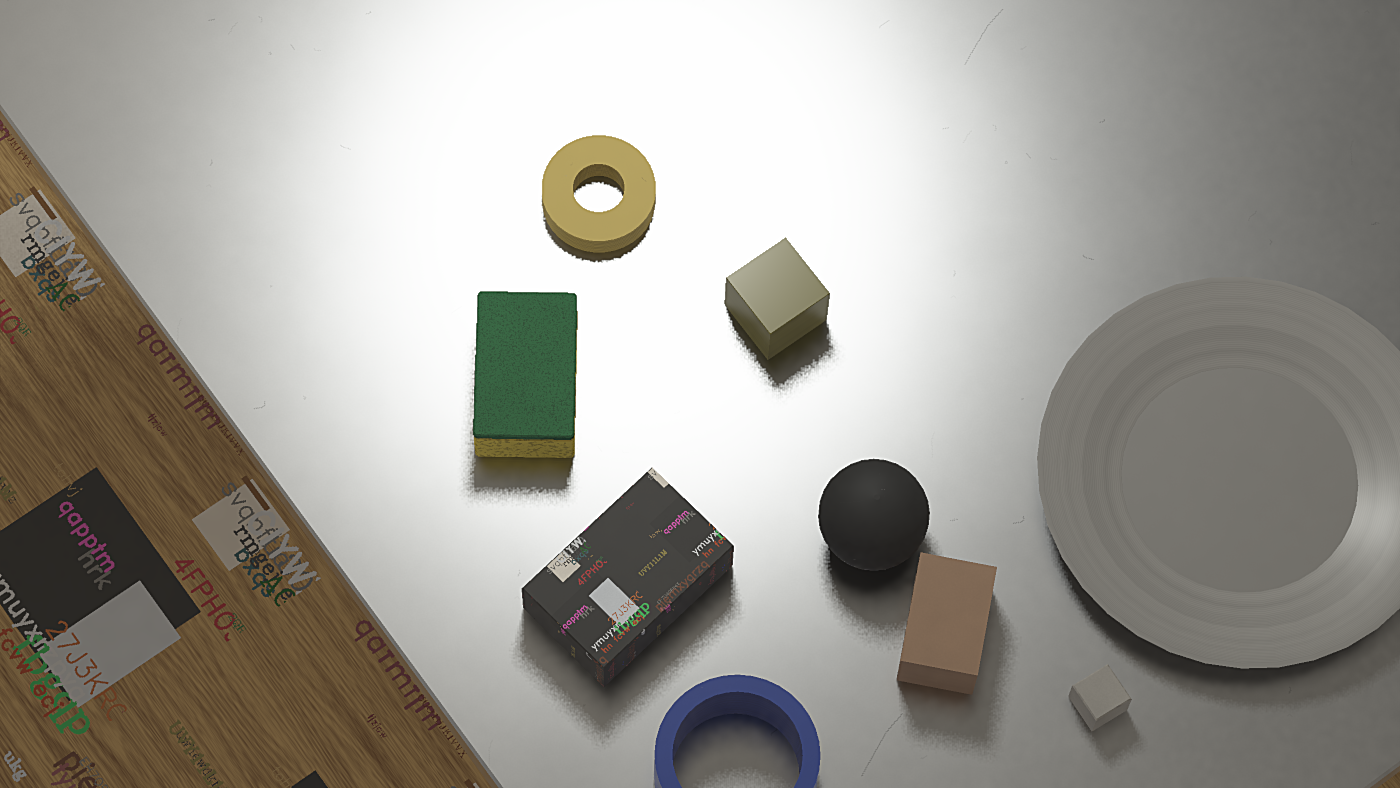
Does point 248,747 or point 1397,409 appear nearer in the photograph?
point 1397,409

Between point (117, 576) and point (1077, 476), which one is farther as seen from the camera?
point (117, 576)

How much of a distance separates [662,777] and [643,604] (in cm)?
10.8

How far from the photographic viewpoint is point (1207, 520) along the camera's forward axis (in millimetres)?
2566

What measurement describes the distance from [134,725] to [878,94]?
0.891 meters

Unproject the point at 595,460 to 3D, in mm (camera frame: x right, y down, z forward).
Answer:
(-64, 40, 2577)

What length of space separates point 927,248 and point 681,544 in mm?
260

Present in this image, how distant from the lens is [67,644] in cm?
323.8

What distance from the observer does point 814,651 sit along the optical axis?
253.9 cm

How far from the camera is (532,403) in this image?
100.24 inches

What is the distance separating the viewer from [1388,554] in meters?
2.551

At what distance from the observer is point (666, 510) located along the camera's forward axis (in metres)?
2.524

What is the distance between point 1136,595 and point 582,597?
33.3 centimetres

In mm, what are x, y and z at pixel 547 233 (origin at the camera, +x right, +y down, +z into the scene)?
(-95, -100, 2627)

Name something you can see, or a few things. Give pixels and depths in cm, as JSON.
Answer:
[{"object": "cube", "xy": [1099, 697], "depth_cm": 250.5}, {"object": "ball", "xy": [873, 514], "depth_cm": 250.0}]

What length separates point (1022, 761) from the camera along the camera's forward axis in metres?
2.518

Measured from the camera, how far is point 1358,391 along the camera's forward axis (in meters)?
2.589
